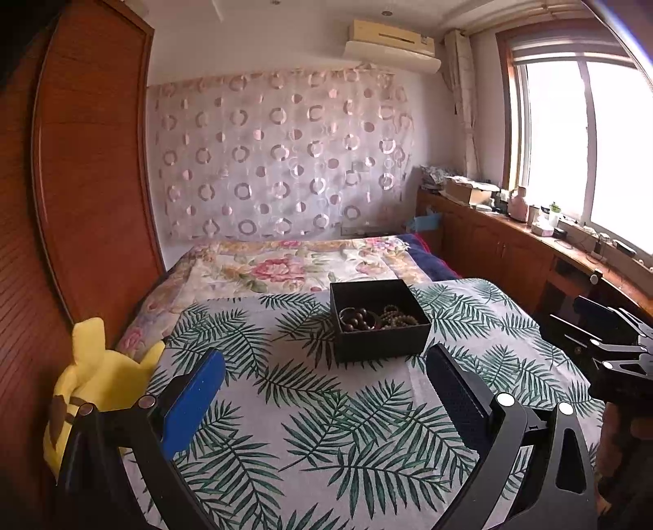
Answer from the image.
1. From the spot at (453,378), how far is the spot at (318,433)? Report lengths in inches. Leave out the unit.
8.3
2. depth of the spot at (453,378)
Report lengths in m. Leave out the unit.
0.082
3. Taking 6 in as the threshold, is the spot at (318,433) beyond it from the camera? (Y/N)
Y
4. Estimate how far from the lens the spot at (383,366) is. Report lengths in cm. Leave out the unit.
32.3
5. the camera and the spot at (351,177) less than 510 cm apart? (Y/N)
Y
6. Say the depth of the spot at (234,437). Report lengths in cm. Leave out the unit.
22.5
